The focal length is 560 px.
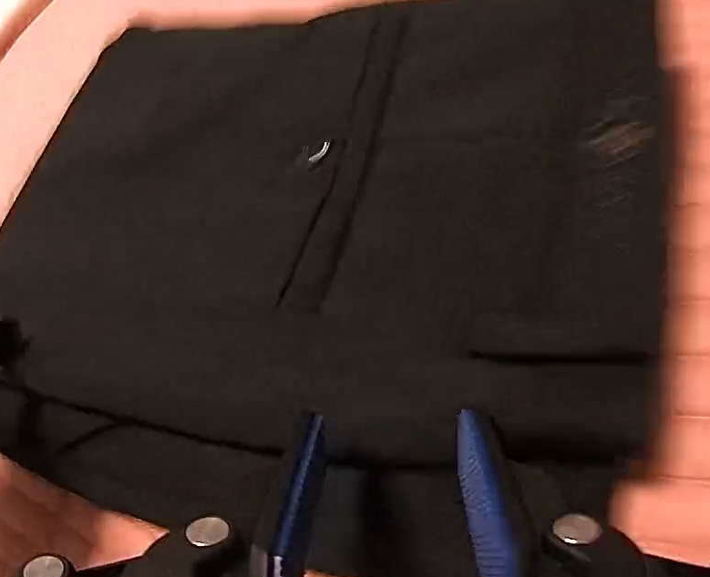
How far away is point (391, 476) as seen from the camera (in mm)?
150

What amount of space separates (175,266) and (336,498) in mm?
109

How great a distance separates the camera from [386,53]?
0.718 feet

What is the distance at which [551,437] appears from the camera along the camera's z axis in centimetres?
13.1

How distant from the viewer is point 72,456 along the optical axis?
0.20 meters

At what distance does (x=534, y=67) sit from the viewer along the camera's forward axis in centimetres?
18.8

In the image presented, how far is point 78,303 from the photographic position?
0.22 metres

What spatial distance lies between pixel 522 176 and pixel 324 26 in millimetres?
131

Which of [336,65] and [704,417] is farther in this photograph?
[336,65]

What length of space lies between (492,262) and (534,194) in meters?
0.03

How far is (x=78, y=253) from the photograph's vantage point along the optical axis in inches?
9.53

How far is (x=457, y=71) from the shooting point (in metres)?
0.20

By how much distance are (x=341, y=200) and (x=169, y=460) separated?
0.350 ft

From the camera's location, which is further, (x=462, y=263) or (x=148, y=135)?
(x=148, y=135)

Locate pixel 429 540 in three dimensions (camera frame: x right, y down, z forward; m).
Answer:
(0.019, 0.067, 0.140)

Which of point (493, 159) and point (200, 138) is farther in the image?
point (200, 138)

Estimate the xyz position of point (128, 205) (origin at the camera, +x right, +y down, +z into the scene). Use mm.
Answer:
(-103, -37, 243)

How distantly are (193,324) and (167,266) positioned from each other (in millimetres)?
35

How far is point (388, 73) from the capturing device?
0.700 ft

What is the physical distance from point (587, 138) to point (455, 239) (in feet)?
0.18

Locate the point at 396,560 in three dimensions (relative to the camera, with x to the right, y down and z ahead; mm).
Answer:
(10, 74, 143)
